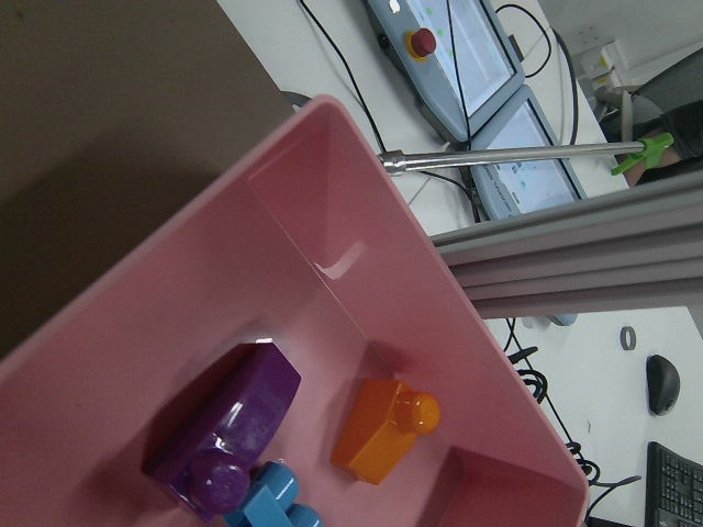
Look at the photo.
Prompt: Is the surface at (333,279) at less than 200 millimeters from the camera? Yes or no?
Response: no

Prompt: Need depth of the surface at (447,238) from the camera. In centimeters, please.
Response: around 35.6 centimeters

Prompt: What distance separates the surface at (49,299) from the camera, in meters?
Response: around 0.251 meters

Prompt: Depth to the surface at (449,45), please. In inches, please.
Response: around 25.0 inches

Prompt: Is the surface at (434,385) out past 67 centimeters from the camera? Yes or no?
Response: no

